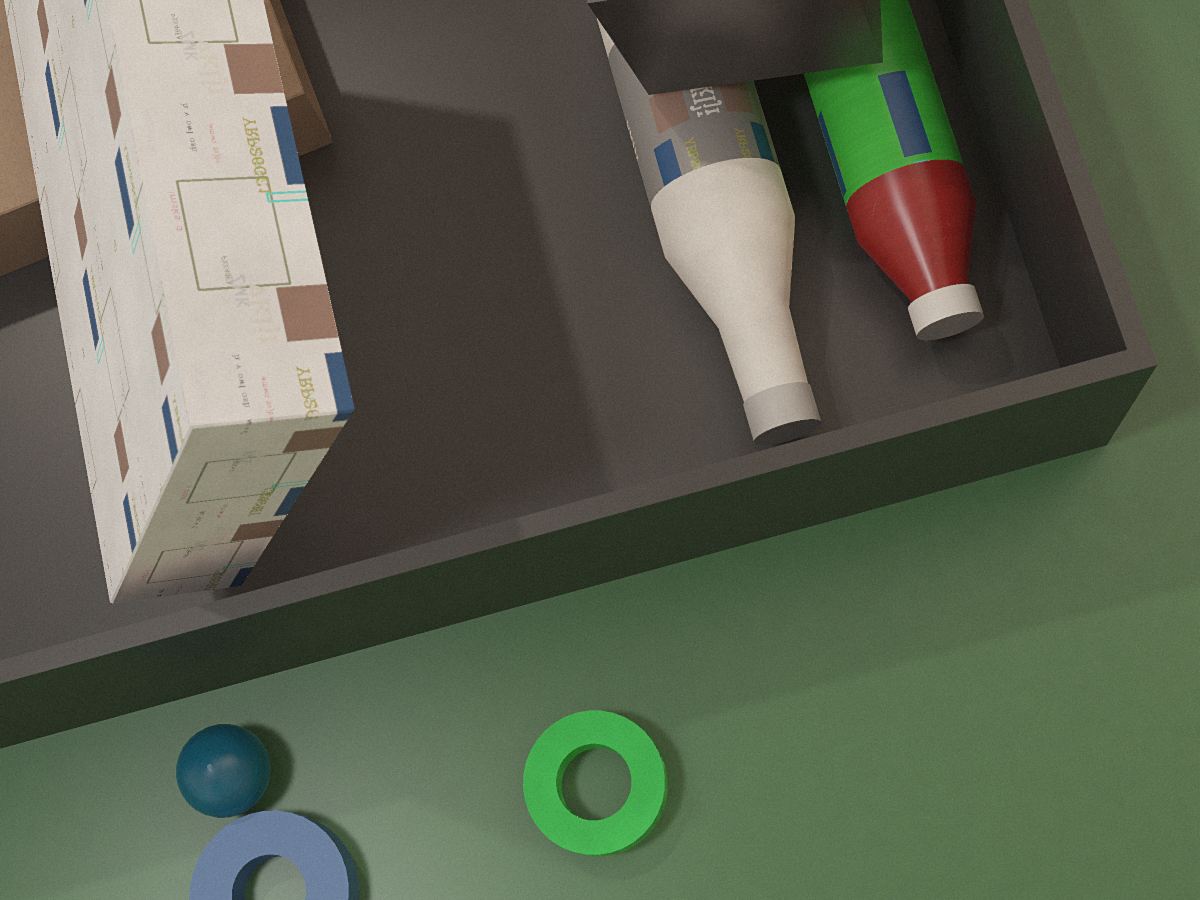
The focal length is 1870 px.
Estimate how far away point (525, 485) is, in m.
0.840
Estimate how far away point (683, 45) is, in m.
0.771
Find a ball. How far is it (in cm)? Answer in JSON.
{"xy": [223, 770], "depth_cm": 78.5}
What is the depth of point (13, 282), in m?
0.891
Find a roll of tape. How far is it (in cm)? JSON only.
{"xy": [553, 767], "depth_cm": 79.1}
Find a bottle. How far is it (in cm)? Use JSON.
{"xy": [726, 233], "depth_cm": 80.0}
